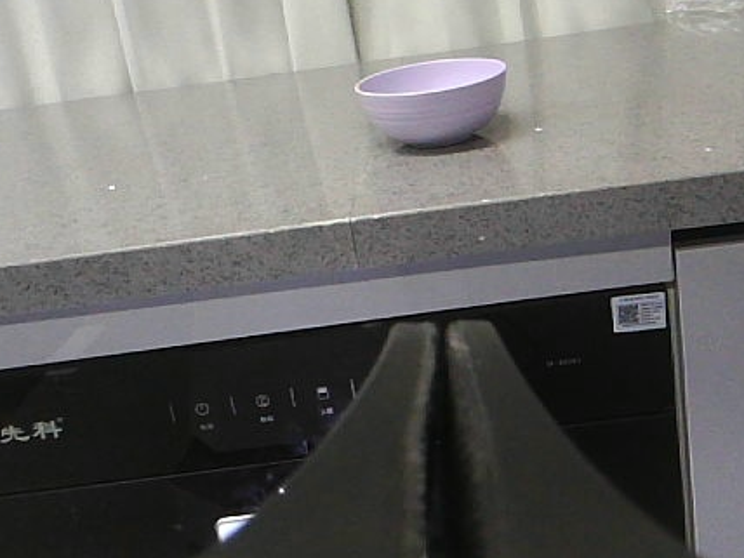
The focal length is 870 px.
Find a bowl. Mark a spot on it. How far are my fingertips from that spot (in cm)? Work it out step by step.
Where the fingertips would meet: pixel (445, 387), depth: about 12.0 cm
Bowl: pixel (423, 103), depth: about 69.6 cm
Forward = object depth - fingertip depth = 69.6 - 12.0 = 57.6 cm
Right of the fingertips: about -1.7 cm
Down from the fingertips: about -8.4 cm
Total distance = sqrt(forward^2 + right^2 + down^2) = sqrt(57.6^2 + (-1.7)^2 + (-8.4)^2) = 58.2 cm
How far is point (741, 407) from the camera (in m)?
0.667
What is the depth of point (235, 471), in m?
0.689
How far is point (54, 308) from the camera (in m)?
0.626
